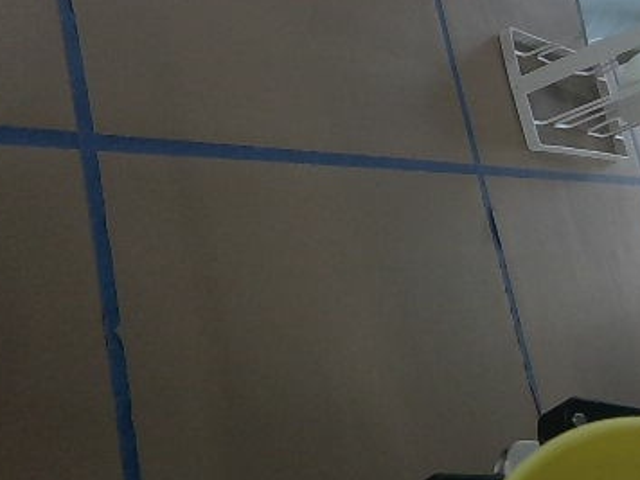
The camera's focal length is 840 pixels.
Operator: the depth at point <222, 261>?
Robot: 508 millimeters.
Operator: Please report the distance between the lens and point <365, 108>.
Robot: It's about 649 millimeters away.
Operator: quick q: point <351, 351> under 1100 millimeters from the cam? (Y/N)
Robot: Y
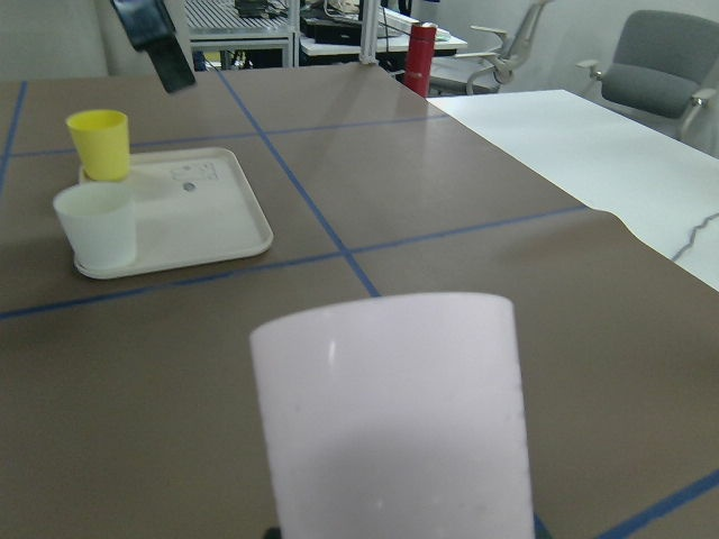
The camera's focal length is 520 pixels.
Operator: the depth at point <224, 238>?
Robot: 647 millimeters.
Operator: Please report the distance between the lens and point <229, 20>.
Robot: It's about 1885 millimeters away.
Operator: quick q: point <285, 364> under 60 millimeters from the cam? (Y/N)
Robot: N
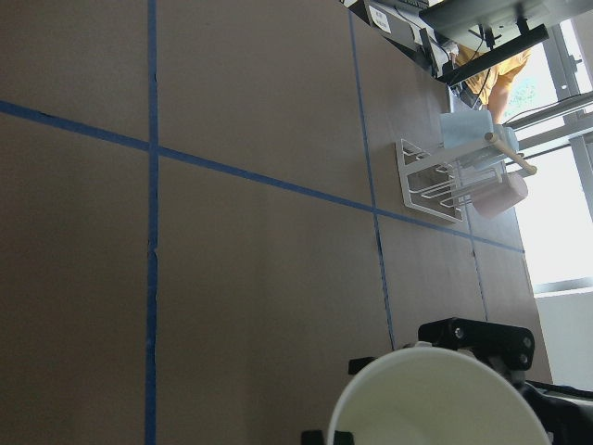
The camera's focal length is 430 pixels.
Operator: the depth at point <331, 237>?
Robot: 607 millimeters.
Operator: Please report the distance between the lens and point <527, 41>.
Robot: It's about 1096 millimeters away.
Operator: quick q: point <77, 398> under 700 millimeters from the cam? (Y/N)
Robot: Y
